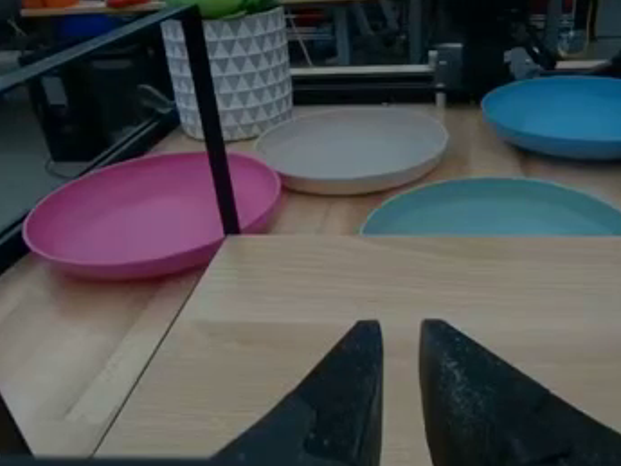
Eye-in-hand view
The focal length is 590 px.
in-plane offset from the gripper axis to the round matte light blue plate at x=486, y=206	0.092 m to the right; 0.070 m down
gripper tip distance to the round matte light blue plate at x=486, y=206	0.370 m
